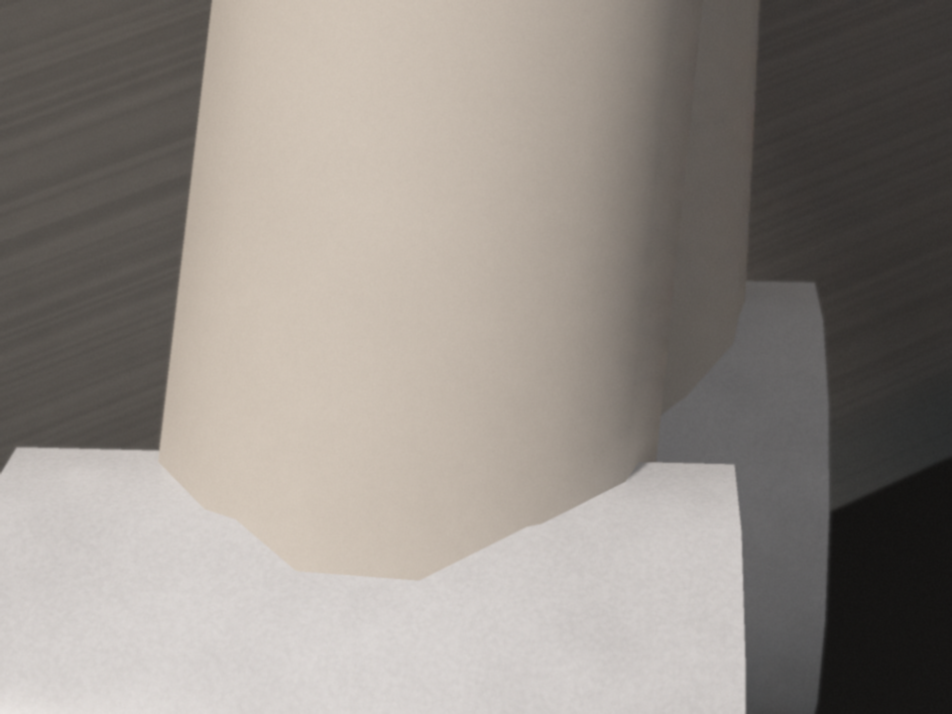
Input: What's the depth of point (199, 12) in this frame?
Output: It's about 48 cm away.
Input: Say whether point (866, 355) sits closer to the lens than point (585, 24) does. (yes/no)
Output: No
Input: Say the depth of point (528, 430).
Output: 31 cm from the camera.
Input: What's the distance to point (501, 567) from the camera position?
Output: Somewhere near 30 cm.
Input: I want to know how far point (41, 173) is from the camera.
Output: The depth is 49 cm.
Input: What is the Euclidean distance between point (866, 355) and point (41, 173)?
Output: It comes to 30 cm.
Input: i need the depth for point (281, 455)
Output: Estimated at 31 cm.
